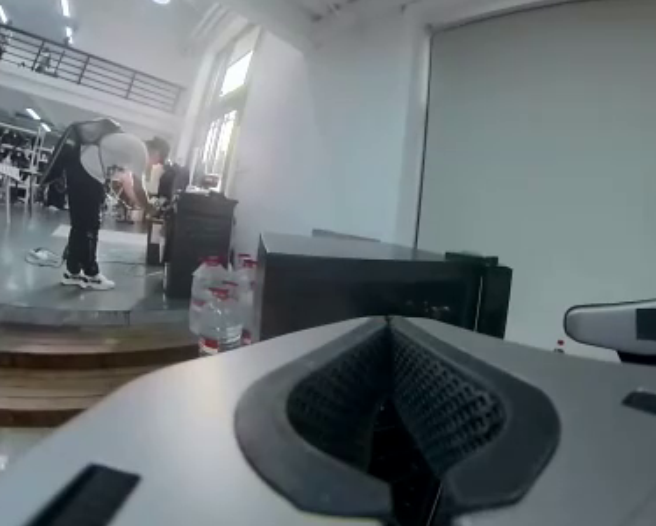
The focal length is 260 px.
Between the fridge at (370, 281) and point (160, 332), what's closest to the camera?

Between the fridge at (370, 281) and point (160, 332), the one closer to the camera is the fridge at (370, 281).

How far is point (560, 302) from where the picture was taken?

Relative to the camera, point (560, 302) sits at a depth of 3.7 feet.

Taking 2 feet as the threshold, is point (523, 179) beyond it from the camera?

yes

camera to point (278, 46) distance pls

The camera is separated from point (278, 46) by 9.0 feet.

Measure the straight-line distance from the fridge at (370, 281) to point (260, 141).

Point (260, 141) lies at a distance from the fridge at (370, 281) of about 9.4 feet.

